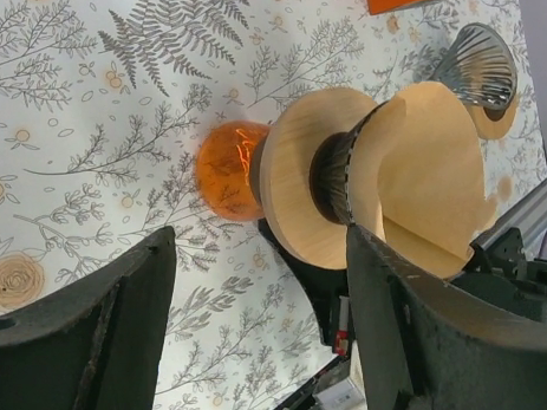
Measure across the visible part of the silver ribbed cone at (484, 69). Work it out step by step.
True size ≈ 9.0 cm
Endpoints: (450, 48), (515, 89)
Size in the image = √((515 - 450)² + (89 - 48)²) = 77 px
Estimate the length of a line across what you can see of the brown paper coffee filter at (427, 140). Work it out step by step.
True size ≈ 9.1 cm
Endpoints: (423, 83), (436, 245)
Size in the image = √((436 - 423)² + (245 - 83)²) = 163 px
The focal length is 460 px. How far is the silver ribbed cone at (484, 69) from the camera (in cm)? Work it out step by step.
Depth = focal length × true size / size in the image = 460 × 9.0 / 77 = 53.8 cm
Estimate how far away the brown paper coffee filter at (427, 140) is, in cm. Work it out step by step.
Depth = focal length × true size / size in the image = 460 × 9.1 / 163 = 25.7 cm
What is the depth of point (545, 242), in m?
0.76
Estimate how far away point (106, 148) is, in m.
0.36
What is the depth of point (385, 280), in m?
0.10
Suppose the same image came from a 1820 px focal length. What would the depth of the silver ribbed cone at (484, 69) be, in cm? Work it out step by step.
Depth = focal length × true size / size in the image = 1820 × 9.0 / 77 = 212.7 cm
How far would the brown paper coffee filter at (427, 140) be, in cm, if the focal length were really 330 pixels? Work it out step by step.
Depth = focal length × true size / size in the image = 330 × 9.1 / 163 = 18.4 cm
